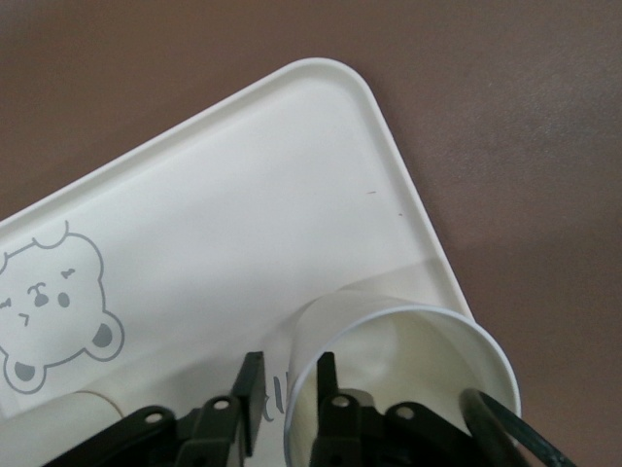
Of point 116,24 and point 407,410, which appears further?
point 116,24

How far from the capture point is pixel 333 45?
204mm

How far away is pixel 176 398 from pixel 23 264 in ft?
0.420

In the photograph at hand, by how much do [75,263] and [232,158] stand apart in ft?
0.389

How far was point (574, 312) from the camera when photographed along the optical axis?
187 millimetres

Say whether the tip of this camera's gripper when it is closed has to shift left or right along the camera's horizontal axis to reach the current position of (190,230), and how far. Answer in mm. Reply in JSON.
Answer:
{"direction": "left", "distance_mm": 60}

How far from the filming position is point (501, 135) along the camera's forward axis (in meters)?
0.190

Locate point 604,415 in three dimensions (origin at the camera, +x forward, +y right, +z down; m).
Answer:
(0.186, 0.146, 0.090)

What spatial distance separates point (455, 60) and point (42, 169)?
255mm

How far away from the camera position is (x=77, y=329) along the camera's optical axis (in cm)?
22.9

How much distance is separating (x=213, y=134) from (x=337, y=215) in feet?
0.276

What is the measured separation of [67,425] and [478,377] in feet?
0.681

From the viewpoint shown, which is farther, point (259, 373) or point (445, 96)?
point (445, 96)

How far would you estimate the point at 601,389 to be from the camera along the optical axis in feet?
0.611

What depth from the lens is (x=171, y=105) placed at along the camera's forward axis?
22.1 centimetres

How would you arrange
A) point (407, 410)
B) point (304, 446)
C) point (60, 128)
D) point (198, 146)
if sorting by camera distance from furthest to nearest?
point (60, 128) > point (198, 146) > point (304, 446) > point (407, 410)

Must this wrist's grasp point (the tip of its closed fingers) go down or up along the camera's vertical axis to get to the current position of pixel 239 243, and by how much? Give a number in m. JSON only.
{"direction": "up", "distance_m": 0.055}

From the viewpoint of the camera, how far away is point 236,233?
21.2cm

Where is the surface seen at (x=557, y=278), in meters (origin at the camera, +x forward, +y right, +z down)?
(0.188, 0.123, 0.022)

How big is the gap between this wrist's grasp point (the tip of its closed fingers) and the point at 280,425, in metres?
0.070

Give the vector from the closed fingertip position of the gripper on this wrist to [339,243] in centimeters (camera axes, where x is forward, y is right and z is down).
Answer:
(3.9, 2.5, -5.5)

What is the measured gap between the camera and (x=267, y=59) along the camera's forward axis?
210mm

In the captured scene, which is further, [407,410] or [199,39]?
[199,39]

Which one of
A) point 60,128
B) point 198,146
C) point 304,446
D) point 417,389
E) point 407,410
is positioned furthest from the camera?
point 60,128

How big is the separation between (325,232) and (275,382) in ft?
0.295

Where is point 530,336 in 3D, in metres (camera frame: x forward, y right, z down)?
(0.191, 0.111, 0.052)

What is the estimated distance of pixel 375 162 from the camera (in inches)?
7.75
